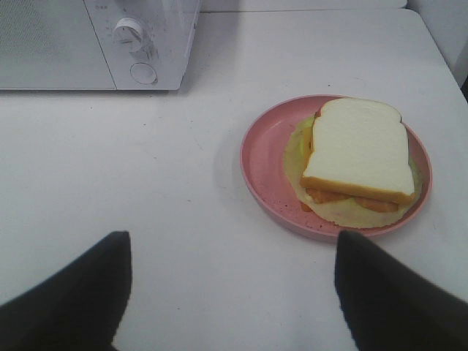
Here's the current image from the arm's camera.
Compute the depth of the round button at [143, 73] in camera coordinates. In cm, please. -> about 50.5 centimeters
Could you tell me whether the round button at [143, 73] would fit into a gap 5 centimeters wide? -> yep
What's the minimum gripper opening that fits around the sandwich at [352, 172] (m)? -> about 0.129 meters
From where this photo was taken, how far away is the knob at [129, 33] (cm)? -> about 43.9 centimeters
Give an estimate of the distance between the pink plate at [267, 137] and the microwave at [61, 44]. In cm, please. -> about 29.4 centimeters
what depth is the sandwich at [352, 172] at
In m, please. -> about 0.374 meters
